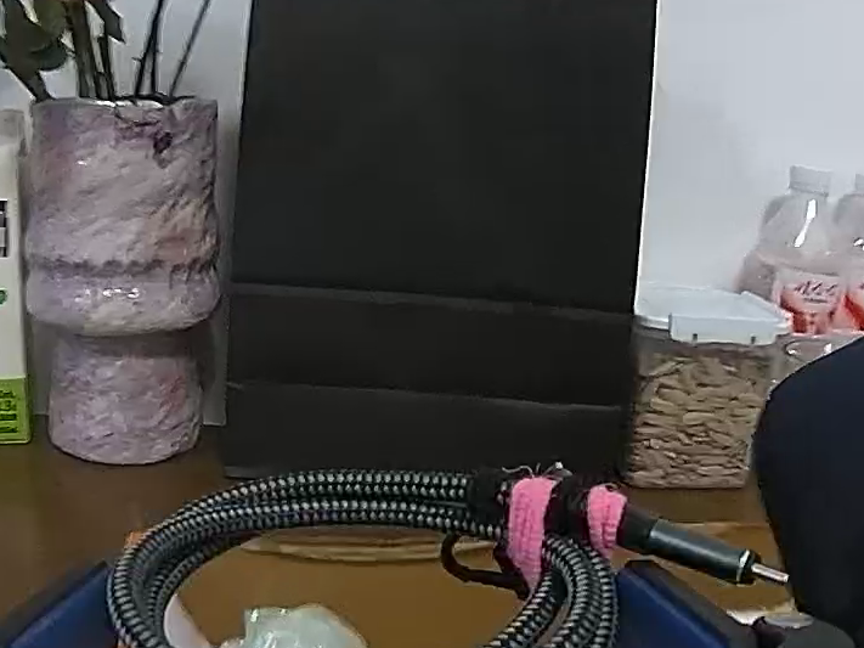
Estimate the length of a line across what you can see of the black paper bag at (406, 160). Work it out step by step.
Real size ~ 25.2 cm
Edges: (239, 148), (643, 177)
Size in pixels = sqrt((643 - 239)**2 + (177 - 148)**2) = 405 px
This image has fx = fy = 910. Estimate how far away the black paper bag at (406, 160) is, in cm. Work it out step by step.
Distance = focal length * real size / size in pixels = 910 * 25.2 / 405 = 56.6 cm
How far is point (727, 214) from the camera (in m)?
0.66
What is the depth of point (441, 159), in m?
0.55
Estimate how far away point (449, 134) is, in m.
0.55
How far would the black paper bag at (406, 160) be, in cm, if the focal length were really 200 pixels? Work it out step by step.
Distance = focal length * real size / size in pixels = 200 * 25.2 / 405 = 12.4 cm
